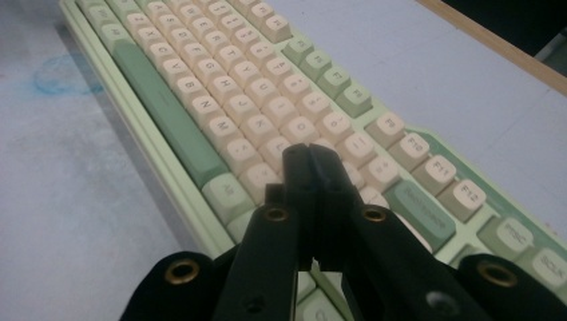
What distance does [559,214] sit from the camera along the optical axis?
0.207m

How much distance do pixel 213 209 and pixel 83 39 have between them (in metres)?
0.158

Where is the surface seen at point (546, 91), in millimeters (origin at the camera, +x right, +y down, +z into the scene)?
(273, -72, 298)

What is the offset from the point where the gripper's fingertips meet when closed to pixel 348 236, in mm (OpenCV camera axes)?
(8, 11, -36)

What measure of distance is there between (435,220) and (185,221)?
0.410ft

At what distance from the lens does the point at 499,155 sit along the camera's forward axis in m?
0.232

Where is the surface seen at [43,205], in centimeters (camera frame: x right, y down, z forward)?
(-12.3, 2.3, 14.9)

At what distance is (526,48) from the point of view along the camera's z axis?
1.309 meters

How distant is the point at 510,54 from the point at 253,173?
0.401 m

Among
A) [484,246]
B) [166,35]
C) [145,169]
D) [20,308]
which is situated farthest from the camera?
[166,35]

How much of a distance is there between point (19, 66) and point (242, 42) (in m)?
0.155

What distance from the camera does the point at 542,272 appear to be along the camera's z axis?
13.4cm

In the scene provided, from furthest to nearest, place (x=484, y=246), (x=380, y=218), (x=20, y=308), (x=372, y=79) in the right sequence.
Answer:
(x=372, y=79) > (x=484, y=246) > (x=20, y=308) > (x=380, y=218)

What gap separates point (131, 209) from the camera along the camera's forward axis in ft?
0.509

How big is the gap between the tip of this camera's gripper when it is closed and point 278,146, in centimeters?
5.1

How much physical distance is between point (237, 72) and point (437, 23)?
29.0 centimetres

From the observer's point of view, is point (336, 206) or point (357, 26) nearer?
point (336, 206)

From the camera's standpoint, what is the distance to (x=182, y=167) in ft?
0.496

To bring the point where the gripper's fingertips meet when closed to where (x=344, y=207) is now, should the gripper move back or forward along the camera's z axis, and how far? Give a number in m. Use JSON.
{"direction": "back", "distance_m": 0.034}

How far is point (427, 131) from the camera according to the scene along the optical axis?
18.6cm

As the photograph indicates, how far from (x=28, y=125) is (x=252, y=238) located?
0.187 m

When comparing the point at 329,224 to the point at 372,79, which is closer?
the point at 329,224

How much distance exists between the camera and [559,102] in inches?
11.45

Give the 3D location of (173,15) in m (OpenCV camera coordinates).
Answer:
(-0.080, -0.107, 0.212)

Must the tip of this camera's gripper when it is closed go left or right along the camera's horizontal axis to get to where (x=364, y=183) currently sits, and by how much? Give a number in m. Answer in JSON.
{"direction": "right", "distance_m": 0.035}

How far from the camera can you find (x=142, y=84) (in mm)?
171
